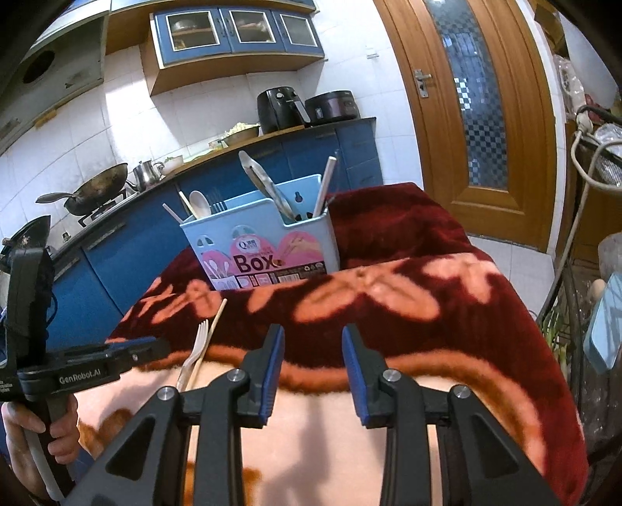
> How far does the camera sit from the spot at pixel x=427, y=144?
The camera sees the spot at pixel x=427, y=144 at a depth of 114.8 centimetres.
> Which one is deeper in the image, the spot at pixel x=289, y=336 or the spot at pixel x=205, y=204?
Of the spot at pixel x=205, y=204 and the spot at pixel x=289, y=336, the one with the larger depth is the spot at pixel x=205, y=204.
> What's the distance to the spot at pixel x=317, y=106 from the camera position?
In this image, the depth of the spot at pixel x=317, y=106 is roughly 118.8 centimetres.
